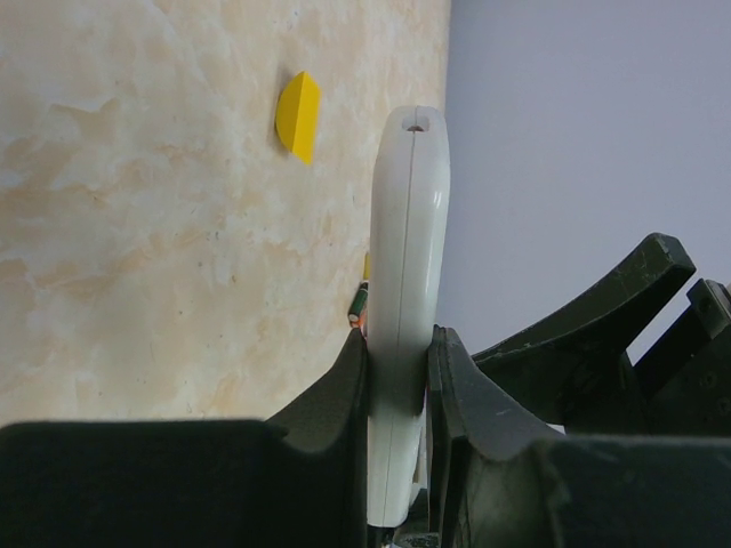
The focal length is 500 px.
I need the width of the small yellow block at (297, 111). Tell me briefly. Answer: Around 1.0 inches, I'd say.
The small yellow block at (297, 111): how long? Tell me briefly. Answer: Somewhere around 2.0 inches.
